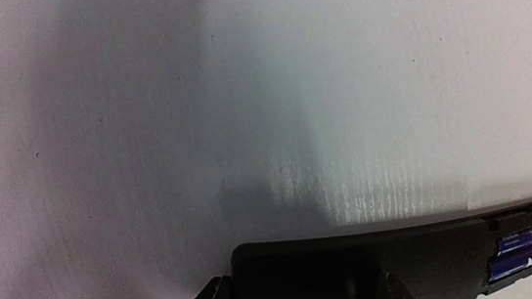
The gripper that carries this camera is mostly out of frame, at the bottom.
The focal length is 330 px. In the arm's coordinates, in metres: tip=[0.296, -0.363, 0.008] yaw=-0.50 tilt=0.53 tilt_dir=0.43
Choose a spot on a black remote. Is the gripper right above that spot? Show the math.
Black remote: pixel (361, 270)
Going straight down, the gripper lands at: (303, 294)
Gap right in the image ≈ 0.016 m
Gap up in the image ≈ 0.008 m
Image right, in the arm's axes = (cos(yaw), sin(yaw)) = (cos(-0.50), sin(-0.50)) = (0.878, -0.479)
Image up, in the arm's axes = (-sin(yaw), cos(yaw)) = (0.479, 0.878)
Move = gap right * image right + gap up * image up = 0.016 * (0.878, -0.479) + 0.008 * (0.479, 0.878) = (0.018, -0.001) m
Target = tip + move = (0.296, -0.363) + (0.018, -0.001) = (0.314, -0.364) m
Length of the move = sqrt(0.018^2 + (-0.001)^2) = 0.018 m
Lined up (within 0.02 m)? 0.018 < 0.02, so yes
